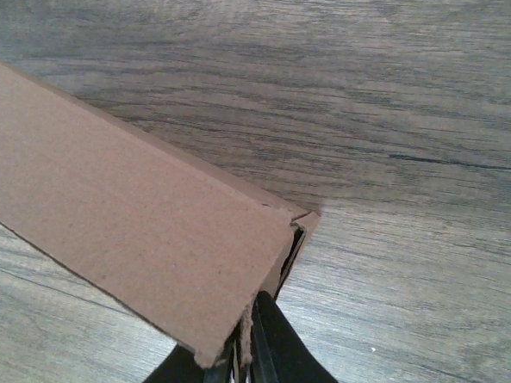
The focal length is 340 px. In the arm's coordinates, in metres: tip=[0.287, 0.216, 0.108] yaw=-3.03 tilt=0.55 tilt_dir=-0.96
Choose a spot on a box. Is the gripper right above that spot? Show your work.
Box: pixel (180, 239)
Where the gripper would land: (286, 258)
Offset right in the picture: about -0.010 m
Offset up in the picture: about 0.021 m
Picture right, in the arm's axes = (cos(yaw), sin(yaw)) = (cos(-3.03), sin(-3.03)) = (-0.994, -0.111)
Picture up, in the arm's axes = (-sin(yaw), cos(yaw)) = (0.111, -0.994)
Move = offset right * picture right + offset up * picture up = -0.010 * (-0.994, -0.111) + 0.021 * (0.111, -0.994) = (0.012, -0.020) m
New position = tip + move = (0.287, 0.216) + (0.012, -0.020) = (0.299, 0.196) m
Length of the move = sqrt(0.012^2 + (-0.020)^2) = 0.023 m
Lined up (within 0.02 m)? 0.023 >= 0.02, so no
